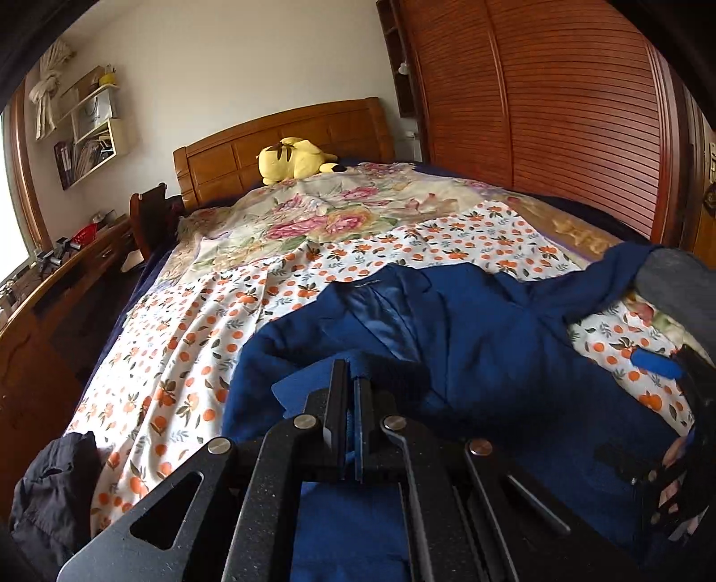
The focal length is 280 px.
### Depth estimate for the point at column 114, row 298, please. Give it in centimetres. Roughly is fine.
~98 centimetres

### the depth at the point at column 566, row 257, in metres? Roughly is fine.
~0.47 metres

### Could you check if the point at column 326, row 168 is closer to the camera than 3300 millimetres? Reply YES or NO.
YES

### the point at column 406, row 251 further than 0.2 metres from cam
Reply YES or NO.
YES

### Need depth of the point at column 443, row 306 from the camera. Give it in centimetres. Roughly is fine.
~43 centimetres

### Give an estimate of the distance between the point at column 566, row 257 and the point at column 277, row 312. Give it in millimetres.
~633 millimetres

